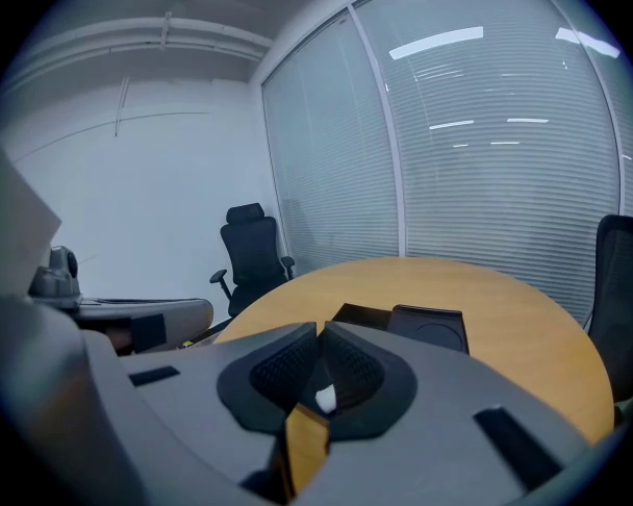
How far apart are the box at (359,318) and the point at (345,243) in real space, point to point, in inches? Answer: About 27.2 inches apart.
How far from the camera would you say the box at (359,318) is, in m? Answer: Depth: 0.327 meters.
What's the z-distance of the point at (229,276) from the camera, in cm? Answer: The point at (229,276) sits about 139.8 centimeters away.
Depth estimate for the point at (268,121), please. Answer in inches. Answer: I'd estimate 45.3 inches.
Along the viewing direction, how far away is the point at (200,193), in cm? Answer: 113.7 centimeters or so.
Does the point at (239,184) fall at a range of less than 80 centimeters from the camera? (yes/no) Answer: no
